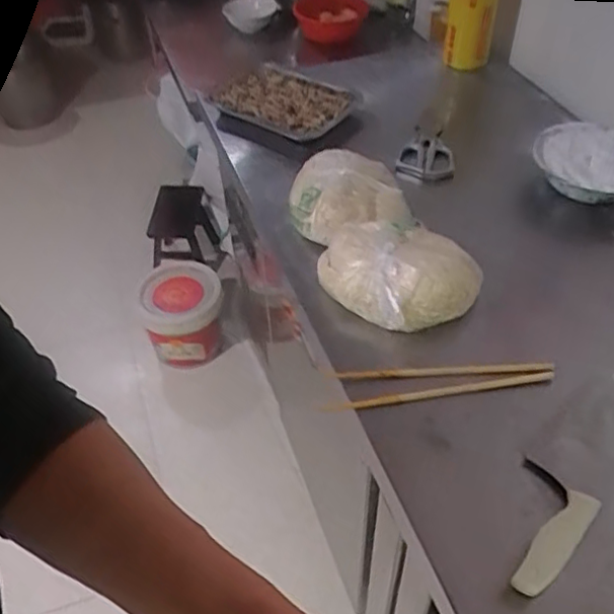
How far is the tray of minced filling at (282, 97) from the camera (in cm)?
106.7
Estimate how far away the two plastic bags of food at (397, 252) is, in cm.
83.4
